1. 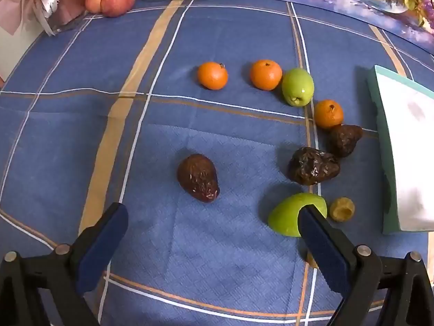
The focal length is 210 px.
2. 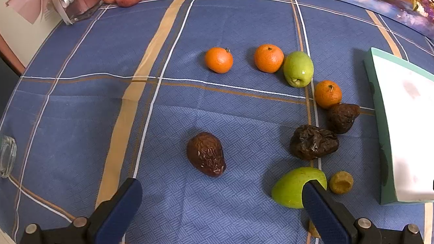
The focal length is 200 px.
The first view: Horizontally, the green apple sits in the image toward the right.
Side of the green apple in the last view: right.
